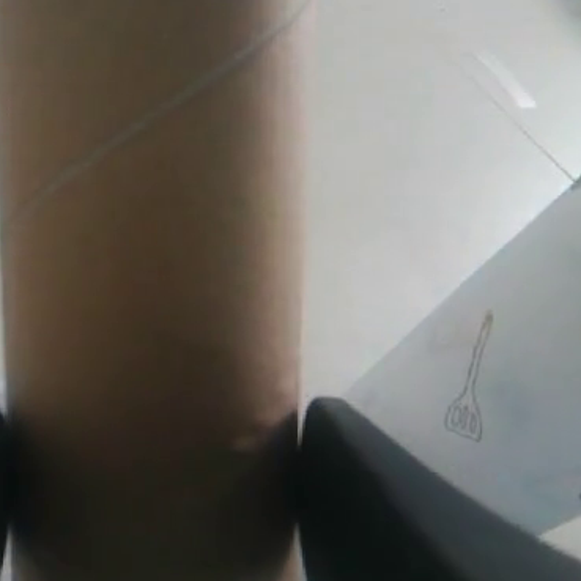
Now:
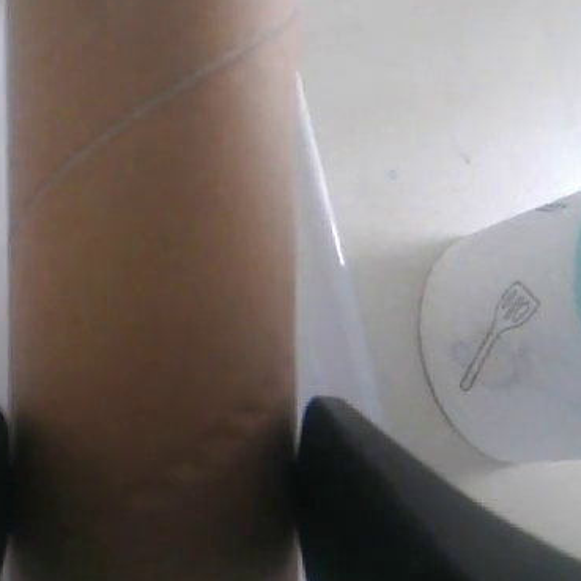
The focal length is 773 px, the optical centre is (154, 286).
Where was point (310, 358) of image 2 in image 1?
out of view
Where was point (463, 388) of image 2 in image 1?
out of view
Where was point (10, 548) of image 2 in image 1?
on the gripper
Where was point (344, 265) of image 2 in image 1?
hidden
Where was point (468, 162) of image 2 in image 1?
hidden
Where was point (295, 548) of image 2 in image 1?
on the gripper
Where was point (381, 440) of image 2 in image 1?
on the gripper
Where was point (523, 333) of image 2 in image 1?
hidden
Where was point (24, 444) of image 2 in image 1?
on the gripper
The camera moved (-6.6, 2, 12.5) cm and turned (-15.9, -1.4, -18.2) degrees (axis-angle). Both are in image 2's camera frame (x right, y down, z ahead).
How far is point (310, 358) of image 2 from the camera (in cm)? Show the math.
Same point in image 1: out of view, so can't triangulate
Estimated depth ≈ 23.0 cm
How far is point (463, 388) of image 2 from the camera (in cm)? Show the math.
Same point in image 1: out of view, so can't triangulate
Estimated depth ≈ 24.6 cm
